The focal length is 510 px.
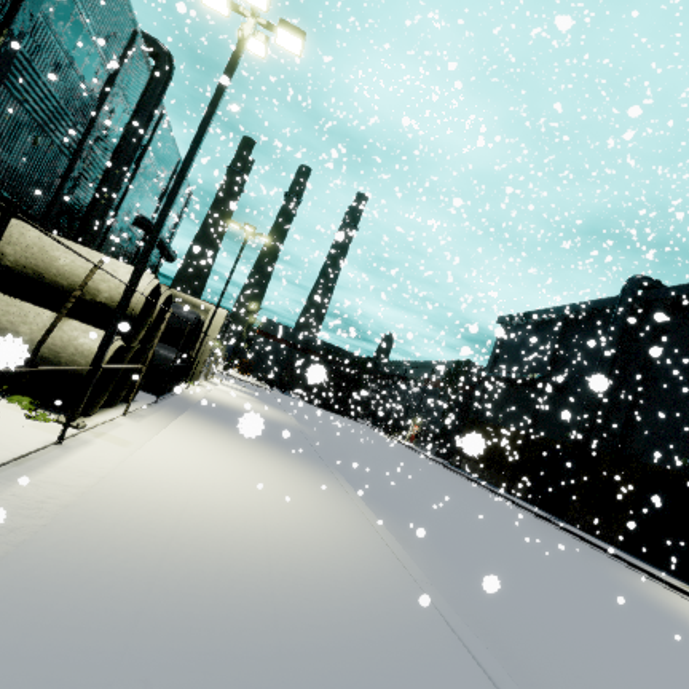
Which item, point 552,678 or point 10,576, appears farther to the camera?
point 552,678

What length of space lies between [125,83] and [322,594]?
2786cm

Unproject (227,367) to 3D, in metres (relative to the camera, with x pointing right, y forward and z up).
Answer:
(-15.62, 71.93, -3.29)

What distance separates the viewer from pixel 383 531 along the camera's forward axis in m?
10.6

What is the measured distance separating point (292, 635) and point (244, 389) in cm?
4054

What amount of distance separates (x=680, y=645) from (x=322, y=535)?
371 inches

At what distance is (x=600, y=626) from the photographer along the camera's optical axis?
1047cm

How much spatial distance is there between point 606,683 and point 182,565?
656 centimetres

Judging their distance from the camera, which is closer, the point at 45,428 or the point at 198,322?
the point at 45,428

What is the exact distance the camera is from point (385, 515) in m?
14.0

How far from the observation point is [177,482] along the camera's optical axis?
9.08 metres

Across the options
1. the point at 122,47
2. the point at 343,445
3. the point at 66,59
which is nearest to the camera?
the point at 66,59

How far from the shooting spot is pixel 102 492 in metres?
7.32

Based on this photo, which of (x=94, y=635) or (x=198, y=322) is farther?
(x=198, y=322)

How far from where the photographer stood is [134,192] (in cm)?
3449

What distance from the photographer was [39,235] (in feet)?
42.6

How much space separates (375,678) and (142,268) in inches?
371

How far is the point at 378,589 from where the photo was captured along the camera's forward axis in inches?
283

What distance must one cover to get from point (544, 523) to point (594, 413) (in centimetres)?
764

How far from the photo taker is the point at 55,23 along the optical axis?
19.6m

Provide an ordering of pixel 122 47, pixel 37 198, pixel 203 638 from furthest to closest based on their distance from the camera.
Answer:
pixel 122 47, pixel 37 198, pixel 203 638

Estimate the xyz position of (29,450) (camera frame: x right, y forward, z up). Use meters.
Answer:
(-4.91, 8.61, -1.69)

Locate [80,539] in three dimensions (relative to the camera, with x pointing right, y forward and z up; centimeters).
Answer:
(-271, 561, -205)
